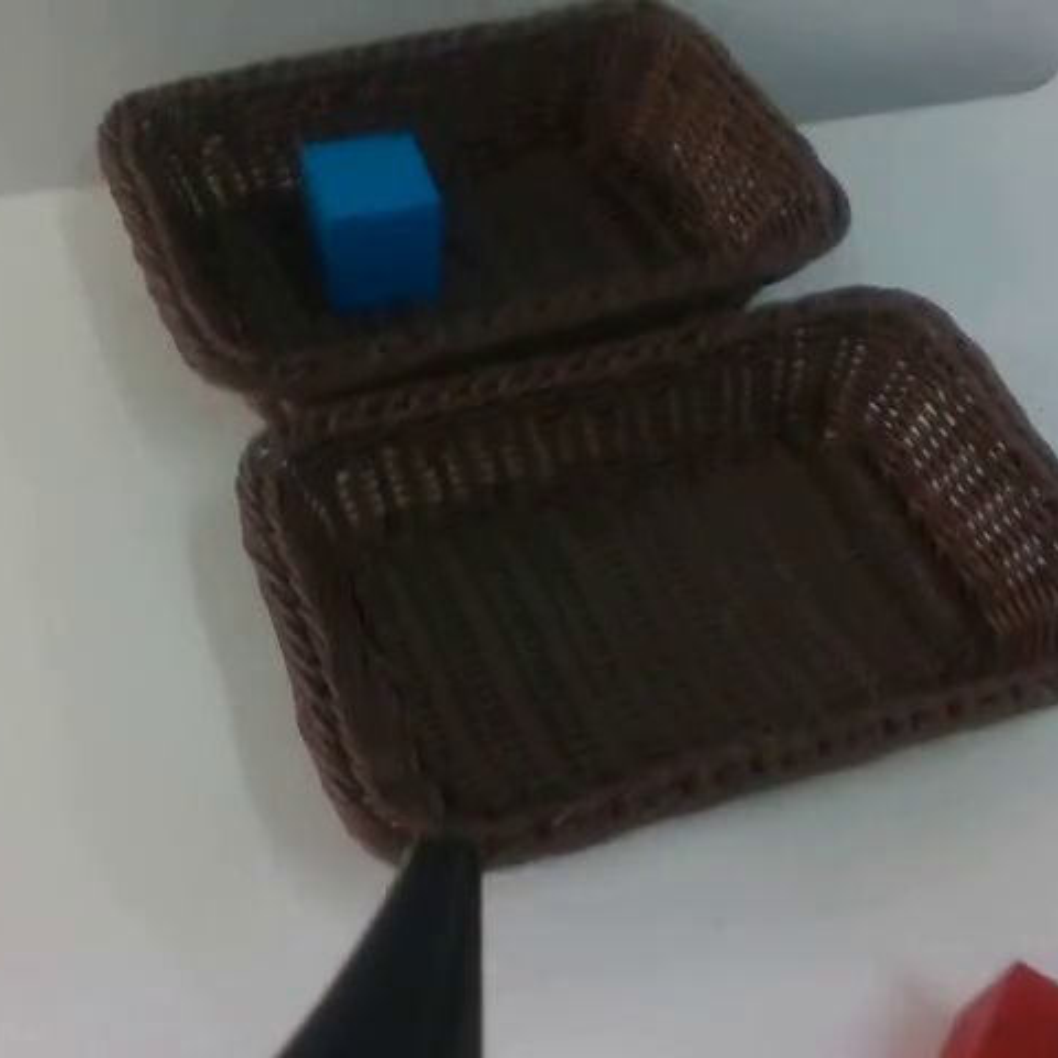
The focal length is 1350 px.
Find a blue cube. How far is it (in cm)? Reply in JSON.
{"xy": [371, 197], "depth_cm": 56.5}
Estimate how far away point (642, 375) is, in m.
0.53
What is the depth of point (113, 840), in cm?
46.6
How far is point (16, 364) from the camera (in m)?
0.60
